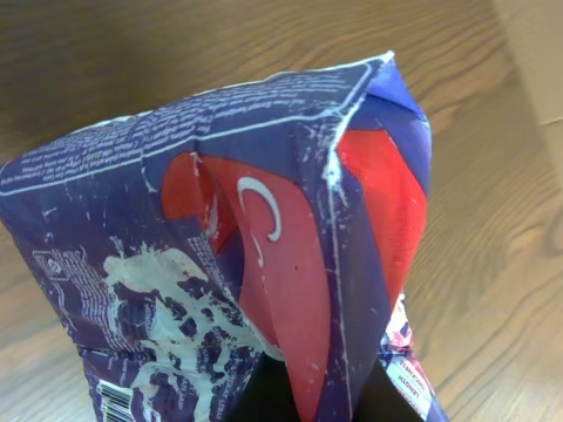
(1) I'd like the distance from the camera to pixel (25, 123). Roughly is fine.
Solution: 22 centimeters.
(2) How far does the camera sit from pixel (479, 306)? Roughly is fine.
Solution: 40 centimeters.
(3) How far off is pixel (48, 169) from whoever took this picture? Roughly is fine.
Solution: 11 centimeters.
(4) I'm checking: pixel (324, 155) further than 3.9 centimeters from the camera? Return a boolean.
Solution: True
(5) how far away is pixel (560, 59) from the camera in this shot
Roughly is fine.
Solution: 47 centimeters.
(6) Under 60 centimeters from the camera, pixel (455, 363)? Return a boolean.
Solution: True
